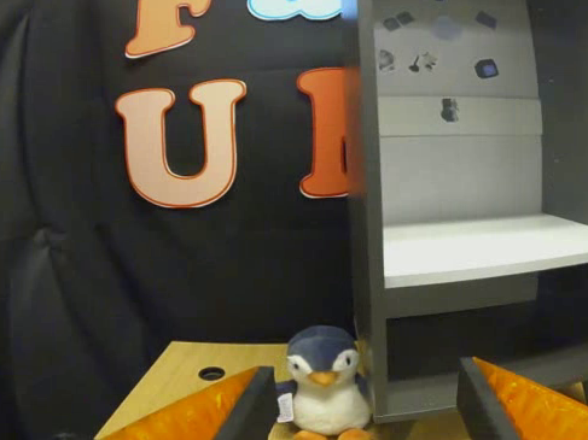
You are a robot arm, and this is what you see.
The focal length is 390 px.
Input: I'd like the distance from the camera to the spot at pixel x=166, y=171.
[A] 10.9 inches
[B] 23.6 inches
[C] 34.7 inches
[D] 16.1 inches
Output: C
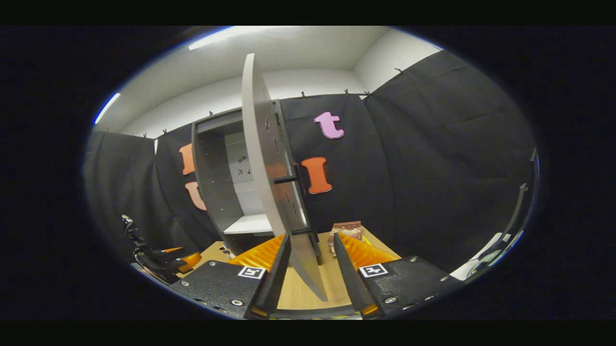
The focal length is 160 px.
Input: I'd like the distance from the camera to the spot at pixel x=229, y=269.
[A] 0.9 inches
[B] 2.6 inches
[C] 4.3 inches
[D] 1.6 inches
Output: B
